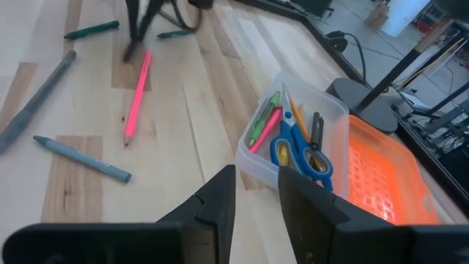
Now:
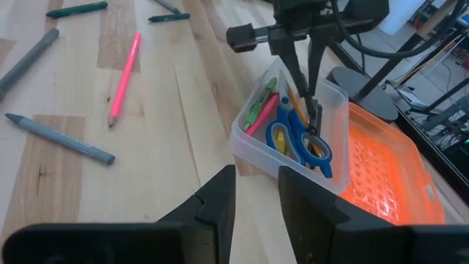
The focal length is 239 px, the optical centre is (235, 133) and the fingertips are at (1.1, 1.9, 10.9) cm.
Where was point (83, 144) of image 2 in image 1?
[103, 163]
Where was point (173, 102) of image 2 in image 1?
[182, 119]
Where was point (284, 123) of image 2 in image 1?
[287, 138]
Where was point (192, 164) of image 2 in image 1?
[201, 181]
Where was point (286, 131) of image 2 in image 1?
[289, 146]
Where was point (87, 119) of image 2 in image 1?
[104, 138]
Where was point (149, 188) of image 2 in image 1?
[162, 204]
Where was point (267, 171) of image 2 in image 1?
[271, 185]
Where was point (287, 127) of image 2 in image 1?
[290, 143]
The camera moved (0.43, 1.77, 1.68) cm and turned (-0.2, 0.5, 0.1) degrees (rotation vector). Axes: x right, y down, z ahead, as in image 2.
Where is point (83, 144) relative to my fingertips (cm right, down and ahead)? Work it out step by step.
Match in image 1: (103, 163)
Lens distortion: small
Corrected for the turn = (103, 163) rotated by (0.2, -0.5, -0.1) degrees = (100, 163)
Disparity in y = 163 − 144 = 19 px
Pixels from centre = 163 − 133 = 30 px
Depth = (focal length × move down − pixels from centre × move ahead) ÷ disparity = (239 × 1.77 − 30 × 1.68) ÷ 19 = (423.03 − 50.4) ÷ 19 = 372.63 ÷ 19 = 19.6 cm
Right of the camera = (x − centre x) × depth ÷ focal length = (83 − 235) × 19.6 ÷ 239 = -12.5 cm
Down from the camera = (y − centre y) × depth ÷ focal length = (144 − 133) × 19.6 ÷ 239 = 0.9 cm
Offset = (right, down, depth) − fingertips = (-12.5, 0.9, 19.6) − (1.1, 1.9, 10.9) = (-13.6, -1.0, 8.7) cm
Between the fingers? no
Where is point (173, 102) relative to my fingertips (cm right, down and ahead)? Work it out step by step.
Match in image 1: (182, 119)
Lens distortion: small
Corrected for the turn = (182, 119) rotated by (0.2, -0.5, -0.1) degrees = (180, 118)
Disparity in y = 118 − 102 = 16 px
Pixels from centre = 118 − 133 = -15 px
Depth = (focal length × move down − pixels from centre × move ahead) ÷ disparity = (239 × 1.77 − (-15) × 1.68) ÷ 16 = (423.03 − (-25.2)) ÷ 16 = 448.23 ÷ 16 = 28.0 cm
Right of the camera = (x − centre x) × depth ÷ focal length = (173 − 235) × 28.0 ÷ 239 = -7.3 cm
Down from the camera = (y − centre y) × depth ÷ focal length = (102 − 133) × 28.0 ÷ 239 = -3.6 cm
Offset = (right, down, depth) − fingertips = (-7.3, -3.6, 28.0) − (1.1, 1.9, 10.9) = (-8.4, -5.5, 17.1) cm
Between the fingers? no
